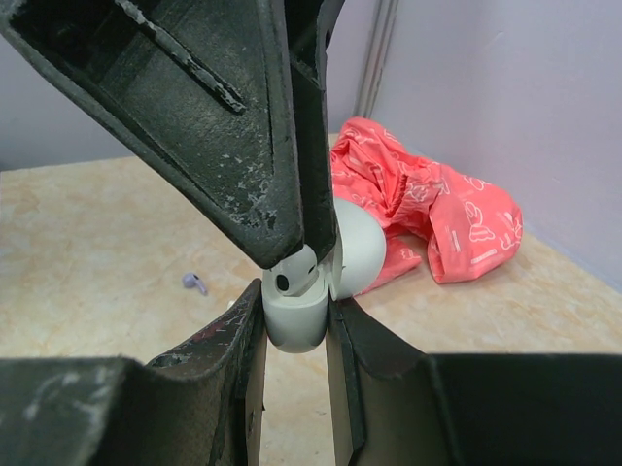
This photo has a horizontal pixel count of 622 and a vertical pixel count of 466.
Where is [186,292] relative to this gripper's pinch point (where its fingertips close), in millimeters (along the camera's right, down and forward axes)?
(-133, 42, 267)

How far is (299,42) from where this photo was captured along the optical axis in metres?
0.103

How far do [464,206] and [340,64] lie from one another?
471mm

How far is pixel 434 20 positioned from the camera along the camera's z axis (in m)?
0.707

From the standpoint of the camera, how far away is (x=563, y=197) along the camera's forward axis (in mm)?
580

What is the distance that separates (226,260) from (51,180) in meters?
0.308

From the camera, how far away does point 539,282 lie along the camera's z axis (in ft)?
1.700

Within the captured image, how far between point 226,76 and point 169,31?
0.017 metres

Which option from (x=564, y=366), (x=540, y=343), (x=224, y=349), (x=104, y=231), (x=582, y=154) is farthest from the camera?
(x=582, y=154)

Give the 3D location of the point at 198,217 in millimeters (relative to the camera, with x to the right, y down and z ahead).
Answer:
(-155, -25, 526)

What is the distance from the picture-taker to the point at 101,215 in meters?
0.501

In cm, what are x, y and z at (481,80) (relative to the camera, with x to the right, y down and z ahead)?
(29.5, -27.0, 65.3)

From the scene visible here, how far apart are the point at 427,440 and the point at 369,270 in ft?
0.244

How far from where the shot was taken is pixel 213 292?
422 mm

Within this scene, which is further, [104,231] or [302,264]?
[104,231]

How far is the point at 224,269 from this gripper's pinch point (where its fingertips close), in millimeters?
321

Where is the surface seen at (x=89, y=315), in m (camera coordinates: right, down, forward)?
(-0.221, 0.079, 0.377)

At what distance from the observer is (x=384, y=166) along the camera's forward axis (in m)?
0.535

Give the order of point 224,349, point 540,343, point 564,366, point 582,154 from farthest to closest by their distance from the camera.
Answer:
point 582,154, point 540,343, point 224,349, point 564,366

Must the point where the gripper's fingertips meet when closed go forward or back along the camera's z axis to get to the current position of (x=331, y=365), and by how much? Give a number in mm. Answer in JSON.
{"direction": "back", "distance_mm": 37}

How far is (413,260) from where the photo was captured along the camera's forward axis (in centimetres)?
48.4

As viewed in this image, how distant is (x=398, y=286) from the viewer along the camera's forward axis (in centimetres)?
47.2

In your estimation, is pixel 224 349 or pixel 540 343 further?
pixel 540 343

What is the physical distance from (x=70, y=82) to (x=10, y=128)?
0.665 metres

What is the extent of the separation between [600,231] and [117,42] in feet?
2.140

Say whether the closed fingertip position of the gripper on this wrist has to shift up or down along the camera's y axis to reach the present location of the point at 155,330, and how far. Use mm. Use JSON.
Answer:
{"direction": "down", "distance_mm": 73}
